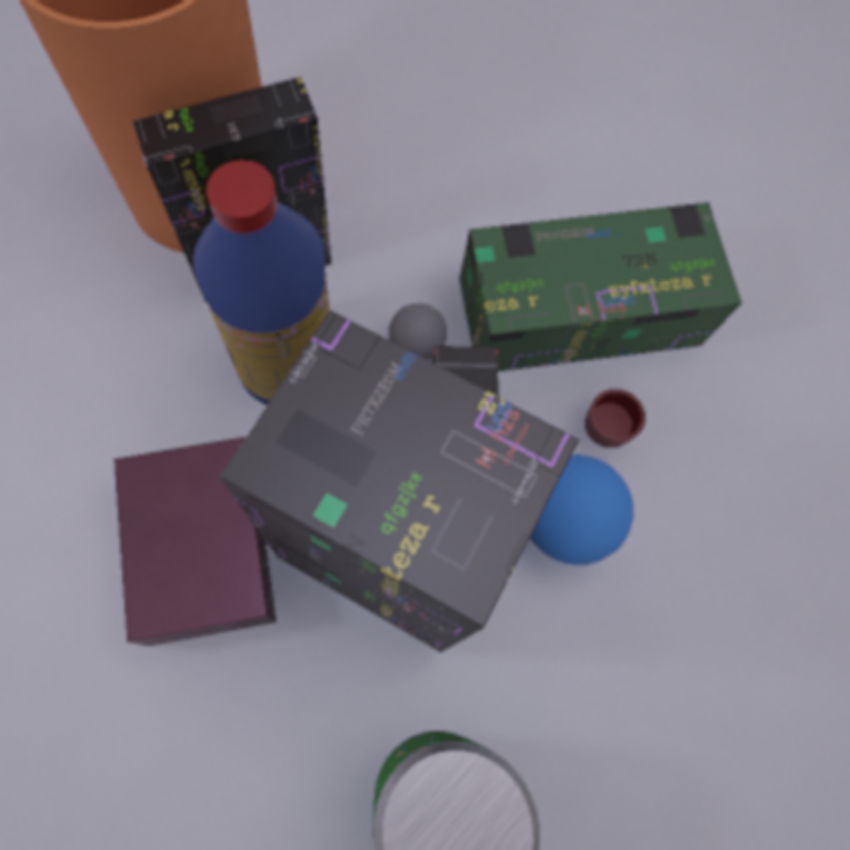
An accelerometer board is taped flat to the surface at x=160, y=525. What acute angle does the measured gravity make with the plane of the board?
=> 90°
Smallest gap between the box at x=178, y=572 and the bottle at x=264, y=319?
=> 3.6 centimetres
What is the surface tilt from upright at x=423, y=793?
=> 90°
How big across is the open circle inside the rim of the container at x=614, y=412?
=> 3.1 centimetres
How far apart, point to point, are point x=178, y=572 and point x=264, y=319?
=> 15.4 centimetres
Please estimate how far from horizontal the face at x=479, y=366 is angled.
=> 0°
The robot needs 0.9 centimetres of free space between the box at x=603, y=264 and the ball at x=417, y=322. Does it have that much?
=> yes
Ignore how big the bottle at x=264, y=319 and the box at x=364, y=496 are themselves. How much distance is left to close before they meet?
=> 3.9 centimetres
